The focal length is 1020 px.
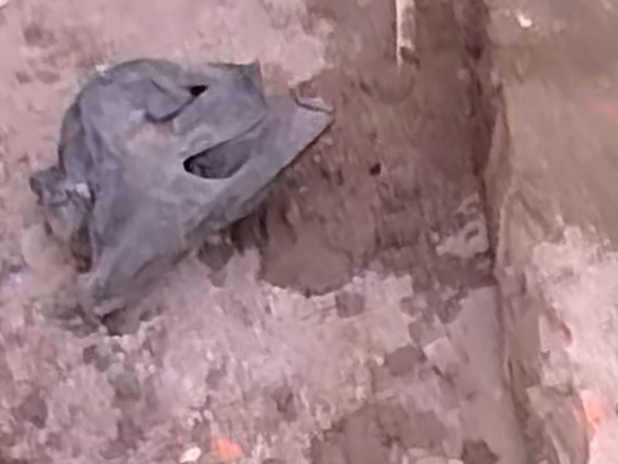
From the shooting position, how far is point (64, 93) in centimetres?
84.9

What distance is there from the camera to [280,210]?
0.715 meters

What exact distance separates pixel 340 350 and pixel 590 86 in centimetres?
22.2

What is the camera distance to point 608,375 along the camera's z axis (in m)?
0.491

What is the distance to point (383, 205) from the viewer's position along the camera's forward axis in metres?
0.749

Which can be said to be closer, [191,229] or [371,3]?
[191,229]

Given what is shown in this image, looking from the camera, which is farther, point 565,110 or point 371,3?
point 371,3

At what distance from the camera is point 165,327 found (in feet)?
2.316

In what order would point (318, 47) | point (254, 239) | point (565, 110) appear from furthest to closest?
point (318, 47) → point (254, 239) → point (565, 110)

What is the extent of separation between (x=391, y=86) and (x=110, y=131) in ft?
0.766

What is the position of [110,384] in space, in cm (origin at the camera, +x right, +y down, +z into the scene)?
(-13.3, 10.2, 67.5)

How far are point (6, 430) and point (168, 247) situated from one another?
0.166 metres

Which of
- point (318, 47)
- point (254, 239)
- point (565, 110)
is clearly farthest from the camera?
point (318, 47)

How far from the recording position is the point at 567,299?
1.706 feet

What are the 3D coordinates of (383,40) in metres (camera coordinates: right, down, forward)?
(0.060, -0.156, 0.848)

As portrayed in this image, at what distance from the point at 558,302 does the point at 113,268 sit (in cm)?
30.1

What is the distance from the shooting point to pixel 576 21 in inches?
25.35

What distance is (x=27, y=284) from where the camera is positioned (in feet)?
2.374

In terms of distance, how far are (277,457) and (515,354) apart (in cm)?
16.9

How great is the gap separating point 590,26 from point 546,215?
14.2 centimetres

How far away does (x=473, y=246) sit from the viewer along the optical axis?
2.308ft

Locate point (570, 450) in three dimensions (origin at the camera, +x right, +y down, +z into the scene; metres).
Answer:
(0.123, 0.103, 0.484)

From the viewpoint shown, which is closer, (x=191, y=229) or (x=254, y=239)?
(x=191, y=229)
